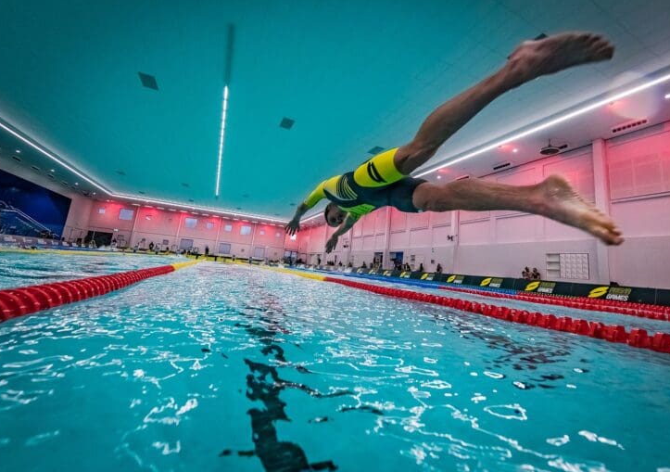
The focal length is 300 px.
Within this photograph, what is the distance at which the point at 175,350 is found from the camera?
6.23 ft

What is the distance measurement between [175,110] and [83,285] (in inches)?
399

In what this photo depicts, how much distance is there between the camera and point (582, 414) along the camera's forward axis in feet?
4.51

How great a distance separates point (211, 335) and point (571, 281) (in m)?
13.6

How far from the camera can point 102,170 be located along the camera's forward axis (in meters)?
20.1

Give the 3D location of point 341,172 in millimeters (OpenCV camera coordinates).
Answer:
(379, -3615, 16882)

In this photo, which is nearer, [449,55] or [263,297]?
[263,297]

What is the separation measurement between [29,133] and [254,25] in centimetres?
1493

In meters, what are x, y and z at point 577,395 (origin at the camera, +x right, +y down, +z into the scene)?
(1.32, 0.86, 1.61)

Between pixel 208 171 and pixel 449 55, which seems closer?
pixel 449 55

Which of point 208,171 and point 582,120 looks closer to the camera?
point 582,120

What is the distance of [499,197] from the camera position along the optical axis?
1.88m

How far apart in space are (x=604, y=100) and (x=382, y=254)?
15.9m

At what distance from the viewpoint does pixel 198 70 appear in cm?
908

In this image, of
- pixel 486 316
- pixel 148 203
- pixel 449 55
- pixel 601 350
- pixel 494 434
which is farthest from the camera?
pixel 148 203

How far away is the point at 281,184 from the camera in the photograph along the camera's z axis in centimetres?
1978

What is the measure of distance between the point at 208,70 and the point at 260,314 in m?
8.65

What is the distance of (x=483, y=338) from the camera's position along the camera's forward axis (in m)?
2.94

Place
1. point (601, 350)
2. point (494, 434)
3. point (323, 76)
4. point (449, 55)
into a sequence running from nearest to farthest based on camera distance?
point (494, 434)
point (601, 350)
point (449, 55)
point (323, 76)

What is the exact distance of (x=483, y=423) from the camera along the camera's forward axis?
1227mm

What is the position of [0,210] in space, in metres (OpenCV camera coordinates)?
(-20.86, -1.58, 19.24)

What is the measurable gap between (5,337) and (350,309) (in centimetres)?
339

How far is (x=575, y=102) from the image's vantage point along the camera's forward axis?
896 centimetres
